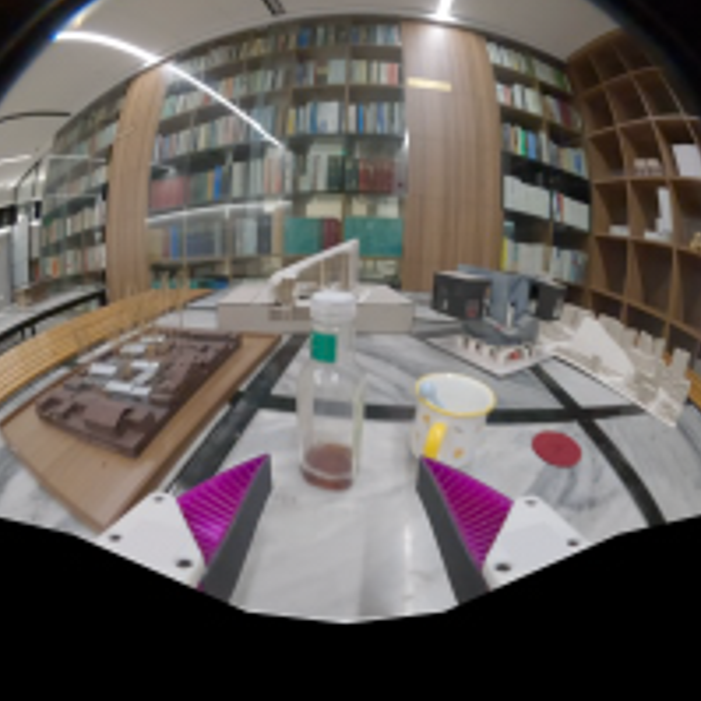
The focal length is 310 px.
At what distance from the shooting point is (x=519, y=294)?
65.1 centimetres

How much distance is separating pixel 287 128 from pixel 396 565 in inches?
100.81

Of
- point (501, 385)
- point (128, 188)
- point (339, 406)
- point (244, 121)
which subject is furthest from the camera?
point (128, 188)

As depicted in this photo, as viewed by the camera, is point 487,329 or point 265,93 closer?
point 487,329

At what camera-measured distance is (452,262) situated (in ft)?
6.981

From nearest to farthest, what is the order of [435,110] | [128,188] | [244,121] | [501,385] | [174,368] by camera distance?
[174,368] → [501,385] → [435,110] → [244,121] → [128,188]

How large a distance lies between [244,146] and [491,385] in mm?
2454

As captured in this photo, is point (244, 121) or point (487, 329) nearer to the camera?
point (487, 329)

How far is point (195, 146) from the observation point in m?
1.941

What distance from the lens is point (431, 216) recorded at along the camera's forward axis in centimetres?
203.1

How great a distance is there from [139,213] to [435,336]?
2.885m

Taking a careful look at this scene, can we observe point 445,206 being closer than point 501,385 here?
No

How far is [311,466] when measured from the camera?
306mm

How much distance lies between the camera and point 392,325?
0.841 metres

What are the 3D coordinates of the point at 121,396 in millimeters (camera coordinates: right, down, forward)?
(-351, 73, 372)

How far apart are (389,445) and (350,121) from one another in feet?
7.588

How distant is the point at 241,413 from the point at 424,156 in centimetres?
219.6

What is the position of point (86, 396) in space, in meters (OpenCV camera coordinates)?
(-0.424, 0.077, 0.349)

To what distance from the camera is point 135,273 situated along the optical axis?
93.23 inches

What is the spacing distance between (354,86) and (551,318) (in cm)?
226.1

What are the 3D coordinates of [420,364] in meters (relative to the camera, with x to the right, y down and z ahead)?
(0.153, 0.031, 0.659)

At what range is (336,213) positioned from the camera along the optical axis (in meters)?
2.107

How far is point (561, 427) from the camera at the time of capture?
1.348 feet
